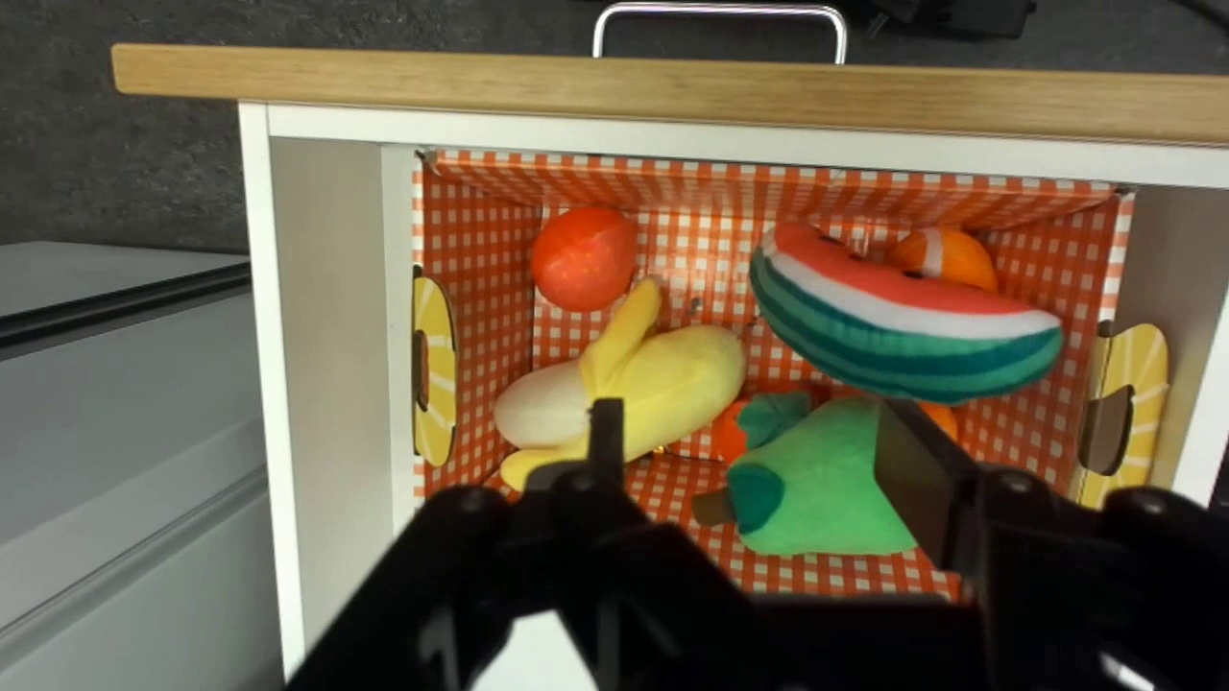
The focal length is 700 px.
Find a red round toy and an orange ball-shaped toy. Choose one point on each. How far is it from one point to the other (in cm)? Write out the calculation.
Red round toy: pixel (582, 258), depth ≈ 32.7 cm
Orange ball-shaped toy: pixel (970, 258), depth ≈ 30.4 cm
Offset across the image ≈ 16.8 cm
Depth offset = 32.7 - 30.4 = 2.3 cm
Straight-line distance = √(offset across the image² + depth offset²) = √(16.8² + 2.3²) = 17.0 cm
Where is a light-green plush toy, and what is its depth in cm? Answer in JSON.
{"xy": [816, 489], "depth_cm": 27.7}
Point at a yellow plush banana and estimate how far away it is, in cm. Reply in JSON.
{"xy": [681, 383], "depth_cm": 33.2}
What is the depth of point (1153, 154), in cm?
23.1
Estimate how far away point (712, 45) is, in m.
1.02
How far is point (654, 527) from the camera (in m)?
0.10
